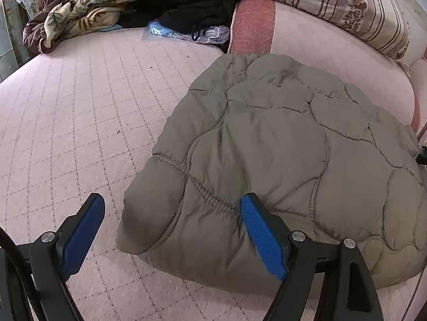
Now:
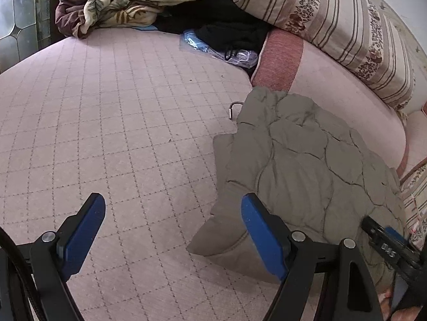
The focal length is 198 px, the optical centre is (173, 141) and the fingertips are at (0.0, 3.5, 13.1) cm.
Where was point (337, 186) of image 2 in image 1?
[335, 143]
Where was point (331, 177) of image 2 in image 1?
[323, 132]
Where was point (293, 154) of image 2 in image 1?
[257, 110]
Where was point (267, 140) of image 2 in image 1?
[218, 101]
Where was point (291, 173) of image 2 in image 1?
[248, 134]
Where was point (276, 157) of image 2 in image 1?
[226, 118]
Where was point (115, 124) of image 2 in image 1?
[65, 126]
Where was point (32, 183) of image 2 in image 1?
out of view
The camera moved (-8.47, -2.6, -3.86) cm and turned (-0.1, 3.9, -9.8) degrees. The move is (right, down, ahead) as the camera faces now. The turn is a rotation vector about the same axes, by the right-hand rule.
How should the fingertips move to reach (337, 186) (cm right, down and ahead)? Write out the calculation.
In image 1: (335, 143)
Lens distortion: too large to triangulate
Estimated depth ≈ 17.2 cm
Right of the camera ≈ 19.7 cm
Down from the camera ≈ 5.4 cm
Offset = (right, down, depth) - fingertips = (19.7, 5.4, 17.2) - (0.0, 3.5, 13.1) = (19.7, 1.9, 4.1) cm
If I closed now, would that point be between the fingertips? no
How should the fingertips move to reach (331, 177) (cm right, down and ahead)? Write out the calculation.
In image 1: (323, 132)
Lens distortion: too large to triangulate
Estimated depth ≈ 18.1 cm
Right of the camera ≈ 19.1 cm
Down from the camera ≈ 4.3 cm
Offset = (right, down, depth) - fingertips = (19.1, 4.3, 18.1) - (0.0, 3.5, 13.1) = (19.1, 0.8, 5.0) cm
If I closed now, would that point be between the fingertips? no
